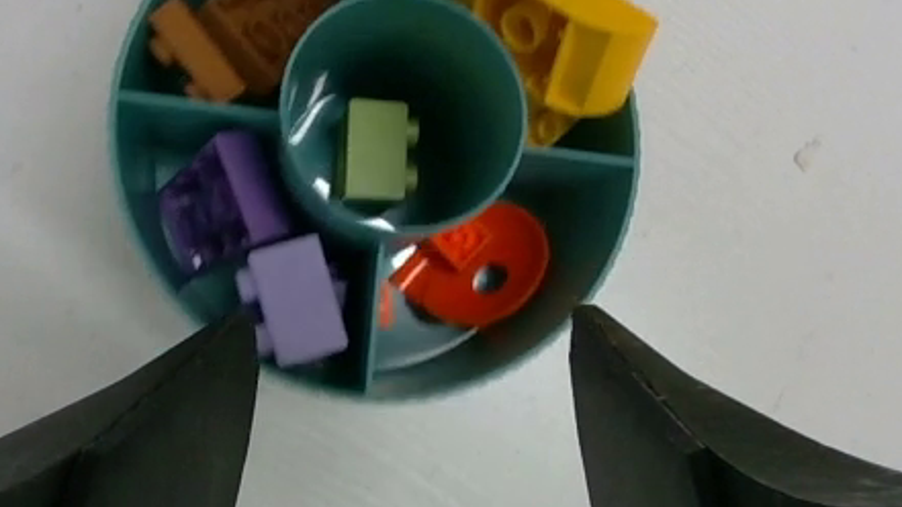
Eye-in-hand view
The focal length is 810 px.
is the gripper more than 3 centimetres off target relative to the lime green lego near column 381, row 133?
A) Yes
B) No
A
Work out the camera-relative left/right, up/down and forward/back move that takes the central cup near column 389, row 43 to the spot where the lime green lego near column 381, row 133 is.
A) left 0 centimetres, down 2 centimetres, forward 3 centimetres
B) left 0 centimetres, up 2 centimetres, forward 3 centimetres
A
